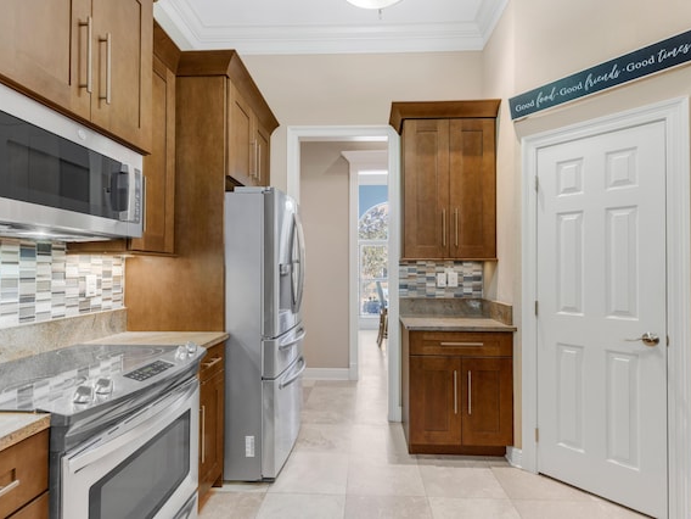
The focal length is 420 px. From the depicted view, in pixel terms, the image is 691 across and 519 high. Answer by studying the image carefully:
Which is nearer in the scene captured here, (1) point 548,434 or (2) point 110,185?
(2) point 110,185

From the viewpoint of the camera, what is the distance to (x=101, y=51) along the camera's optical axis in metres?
1.59

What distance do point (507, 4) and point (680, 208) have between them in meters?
1.87

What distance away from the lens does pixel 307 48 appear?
12.1ft

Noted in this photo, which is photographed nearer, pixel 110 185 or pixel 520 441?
pixel 110 185

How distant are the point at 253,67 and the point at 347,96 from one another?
2.86 feet

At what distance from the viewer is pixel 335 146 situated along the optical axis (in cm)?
486

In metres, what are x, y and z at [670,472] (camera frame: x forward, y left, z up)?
(2.15, -1.66, -1.09)

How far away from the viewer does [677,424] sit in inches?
83.9

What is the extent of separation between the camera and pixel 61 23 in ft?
4.61

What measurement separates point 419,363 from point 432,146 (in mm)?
1631

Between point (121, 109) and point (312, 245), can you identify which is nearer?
point (121, 109)

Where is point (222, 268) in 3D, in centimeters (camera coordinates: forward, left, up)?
(251, 73, -5)

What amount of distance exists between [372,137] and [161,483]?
2.98 m

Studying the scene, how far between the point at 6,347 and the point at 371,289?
23.9ft

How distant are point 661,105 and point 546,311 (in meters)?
1.27

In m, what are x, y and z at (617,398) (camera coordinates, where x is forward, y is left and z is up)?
(2.36, -1.52, -0.78)

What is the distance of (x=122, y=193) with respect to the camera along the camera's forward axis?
1763 millimetres

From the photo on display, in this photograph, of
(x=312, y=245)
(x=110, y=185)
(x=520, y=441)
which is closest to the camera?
(x=110, y=185)

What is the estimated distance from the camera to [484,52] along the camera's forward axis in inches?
140

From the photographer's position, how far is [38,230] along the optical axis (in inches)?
62.2

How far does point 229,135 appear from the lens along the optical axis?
2.59m

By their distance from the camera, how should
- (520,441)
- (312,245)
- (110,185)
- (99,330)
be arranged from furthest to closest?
(312,245), (520,441), (99,330), (110,185)
